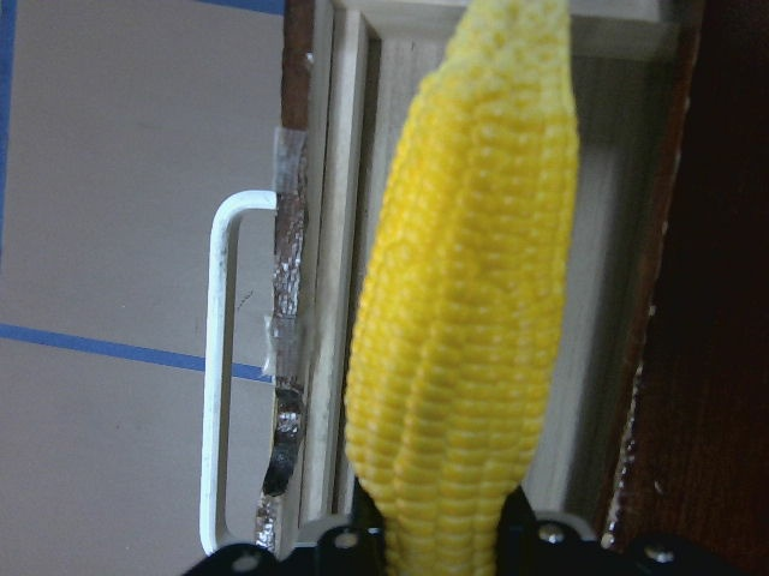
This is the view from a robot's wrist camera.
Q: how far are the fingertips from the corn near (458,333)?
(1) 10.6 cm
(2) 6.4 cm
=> 2
